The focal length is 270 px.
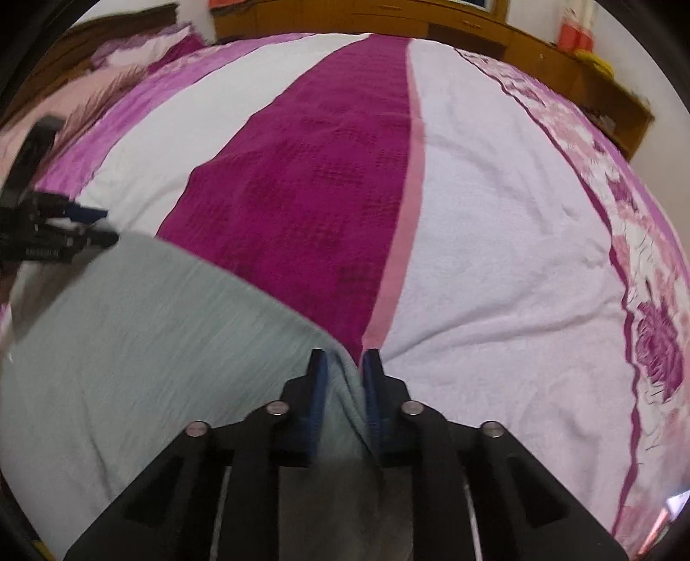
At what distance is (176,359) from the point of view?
112 millimetres

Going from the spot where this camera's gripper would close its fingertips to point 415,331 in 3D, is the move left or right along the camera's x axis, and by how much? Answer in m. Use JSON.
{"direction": "right", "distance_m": 0.032}

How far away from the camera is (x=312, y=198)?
166 millimetres

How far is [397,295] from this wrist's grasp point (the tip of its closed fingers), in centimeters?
4.2

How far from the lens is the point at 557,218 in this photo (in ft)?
0.526

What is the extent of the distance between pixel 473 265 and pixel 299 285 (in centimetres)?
9.8

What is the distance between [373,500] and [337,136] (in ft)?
0.830

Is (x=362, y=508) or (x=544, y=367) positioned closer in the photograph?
(x=362, y=508)

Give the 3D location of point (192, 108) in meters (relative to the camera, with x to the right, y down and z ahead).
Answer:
(-0.238, -0.281, 0.288)

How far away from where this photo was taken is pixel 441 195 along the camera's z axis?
0.167m

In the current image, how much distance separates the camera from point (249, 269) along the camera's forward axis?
140 mm

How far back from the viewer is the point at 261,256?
144 mm

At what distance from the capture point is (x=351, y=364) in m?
0.113

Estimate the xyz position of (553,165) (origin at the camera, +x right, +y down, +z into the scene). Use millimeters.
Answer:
(230, -137, 202)

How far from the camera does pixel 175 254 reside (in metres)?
0.143

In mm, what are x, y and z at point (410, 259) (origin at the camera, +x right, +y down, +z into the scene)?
(35, -16, 142)

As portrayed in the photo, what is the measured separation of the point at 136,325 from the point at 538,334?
232mm

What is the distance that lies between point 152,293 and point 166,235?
50 millimetres

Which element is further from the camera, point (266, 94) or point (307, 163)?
point (266, 94)

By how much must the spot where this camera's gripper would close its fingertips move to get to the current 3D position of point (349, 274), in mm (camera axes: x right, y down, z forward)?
(1, -44, 8)

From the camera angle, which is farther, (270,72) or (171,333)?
(270,72)

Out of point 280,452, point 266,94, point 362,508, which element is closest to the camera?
point 280,452

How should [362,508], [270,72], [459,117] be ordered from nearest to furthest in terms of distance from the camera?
[362,508], [459,117], [270,72]

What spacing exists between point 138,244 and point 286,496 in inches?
7.36

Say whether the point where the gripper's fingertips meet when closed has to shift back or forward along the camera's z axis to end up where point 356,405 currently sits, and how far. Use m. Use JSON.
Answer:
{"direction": "back", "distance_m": 0.024}

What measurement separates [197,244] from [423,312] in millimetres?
141

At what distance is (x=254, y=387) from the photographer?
0.107 meters
